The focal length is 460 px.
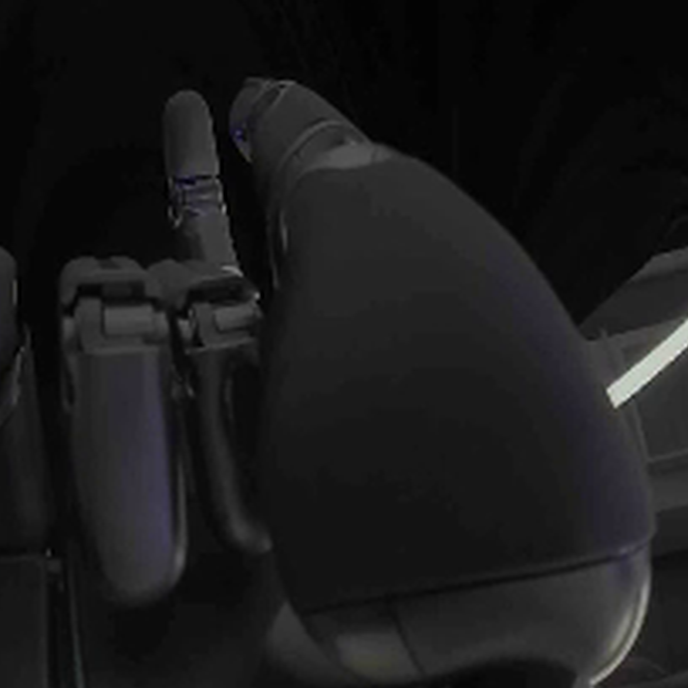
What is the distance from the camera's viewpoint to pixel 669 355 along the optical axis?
1.575m

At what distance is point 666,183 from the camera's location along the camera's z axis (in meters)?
1.120

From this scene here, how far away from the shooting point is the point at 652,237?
1.231 metres

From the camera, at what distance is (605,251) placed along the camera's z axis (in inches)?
48.56

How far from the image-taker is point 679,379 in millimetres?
2031

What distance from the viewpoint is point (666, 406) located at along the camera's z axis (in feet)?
6.793

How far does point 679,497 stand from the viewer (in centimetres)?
199.8

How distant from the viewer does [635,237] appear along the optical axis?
1221mm
